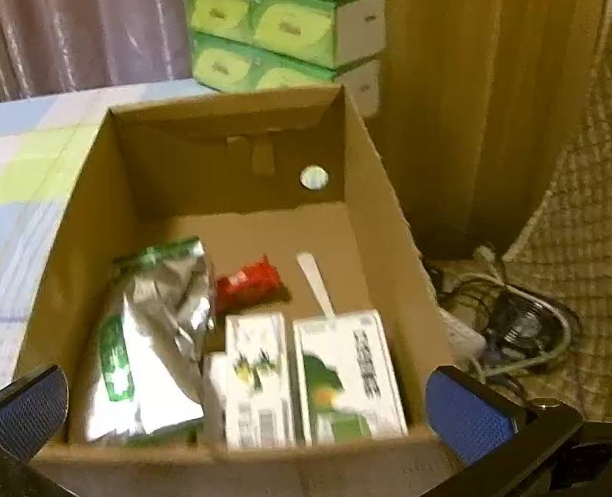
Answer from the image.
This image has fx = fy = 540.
[request] What's the depth to the silver-green foil bag?
[reply] around 32.4cm
[request] Straight-line distance, the open cardboard box at pixel 73,245 to point 375,362?
[reply] around 21.4cm
[request] In this picture, how far from the camera is point 563,290?
[reply] around 86.0cm
[request] Which has more distance from the camera: point 474,91 or point 102,52?
[reply] point 102,52
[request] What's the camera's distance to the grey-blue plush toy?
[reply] no grey-blue plush toy in view
[request] Give a pixel on the small red packet, and its distance along the optical axis in cm.
[reply] 249,278, 44.6cm
[request] How far from the camera would you say the white spoon is?
[reply] around 46.5cm
